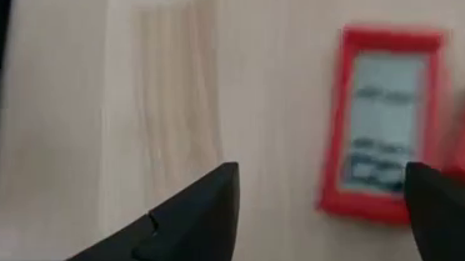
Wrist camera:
Is the red box at 384,109 further left than the gripper is? Answer in JSON. -> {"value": false}
As the gripper's camera sees it, which way, up or down, to aim at the red box at 384,109? Answer in JSON. -> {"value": "up"}
How far does the camera sit from the red box at 384,109 (inches)? Answer in JSON. -> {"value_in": 5.2}
